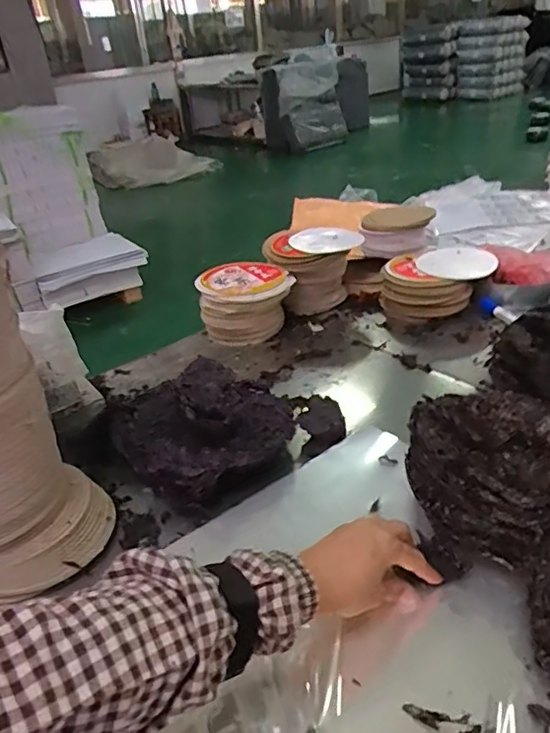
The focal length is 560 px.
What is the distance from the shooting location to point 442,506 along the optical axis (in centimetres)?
53.2

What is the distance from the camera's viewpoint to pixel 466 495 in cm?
51.2

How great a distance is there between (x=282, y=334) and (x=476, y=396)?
0.404m

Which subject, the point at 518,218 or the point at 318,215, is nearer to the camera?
the point at 518,218

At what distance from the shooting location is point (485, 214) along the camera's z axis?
1343 millimetres

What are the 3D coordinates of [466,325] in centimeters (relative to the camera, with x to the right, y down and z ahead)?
(32.5, -6.9, 95.3)

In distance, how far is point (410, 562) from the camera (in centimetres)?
48.8

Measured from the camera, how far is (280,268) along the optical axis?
97.1 centimetres

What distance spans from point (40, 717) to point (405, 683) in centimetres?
31.9

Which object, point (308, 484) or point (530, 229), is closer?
point (308, 484)

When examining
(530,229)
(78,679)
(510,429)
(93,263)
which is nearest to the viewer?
(78,679)

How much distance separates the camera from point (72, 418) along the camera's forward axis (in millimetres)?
776

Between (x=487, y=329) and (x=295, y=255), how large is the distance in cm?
34.6

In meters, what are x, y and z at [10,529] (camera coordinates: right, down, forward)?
(-0.247, 0.152, 0.525)

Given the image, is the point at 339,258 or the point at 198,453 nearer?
the point at 198,453

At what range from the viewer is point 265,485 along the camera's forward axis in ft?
2.143

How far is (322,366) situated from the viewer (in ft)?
2.898

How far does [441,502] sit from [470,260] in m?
0.591

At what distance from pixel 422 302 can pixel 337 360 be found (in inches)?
8.10

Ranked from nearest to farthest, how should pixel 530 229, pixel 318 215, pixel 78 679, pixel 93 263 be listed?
pixel 78 679 → pixel 530 229 → pixel 318 215 → pixel 93 263

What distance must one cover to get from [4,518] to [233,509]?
0.233 m

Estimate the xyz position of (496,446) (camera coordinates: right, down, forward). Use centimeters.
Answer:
(23.0, 8.4, 58.5)

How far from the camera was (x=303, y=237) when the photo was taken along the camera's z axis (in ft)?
3.272
